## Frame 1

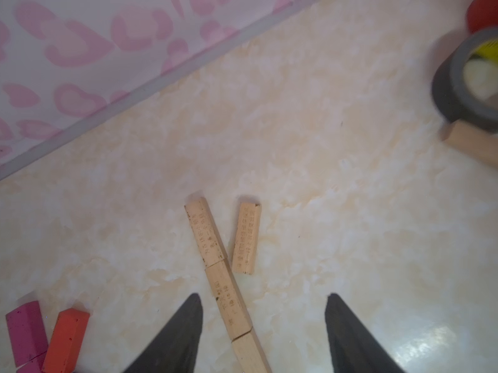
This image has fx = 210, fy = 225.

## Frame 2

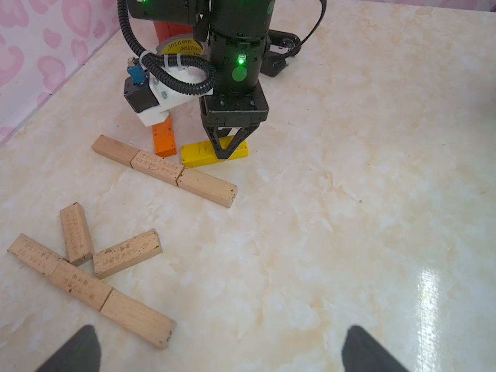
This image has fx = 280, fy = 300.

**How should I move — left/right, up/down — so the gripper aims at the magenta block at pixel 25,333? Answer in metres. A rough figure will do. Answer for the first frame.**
0.28m to the left and 0.17m down in the end effector's frame.

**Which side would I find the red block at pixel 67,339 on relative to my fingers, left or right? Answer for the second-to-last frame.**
From what I can see, left.

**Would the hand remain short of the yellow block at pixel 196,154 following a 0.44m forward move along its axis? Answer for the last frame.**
no

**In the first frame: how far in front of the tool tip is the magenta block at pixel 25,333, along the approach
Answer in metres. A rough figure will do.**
Something like 0.08m.

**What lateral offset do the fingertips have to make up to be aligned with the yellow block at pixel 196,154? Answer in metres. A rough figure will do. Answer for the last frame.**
Just about 0.03m to the left.

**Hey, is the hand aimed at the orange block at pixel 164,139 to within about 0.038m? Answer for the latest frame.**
no

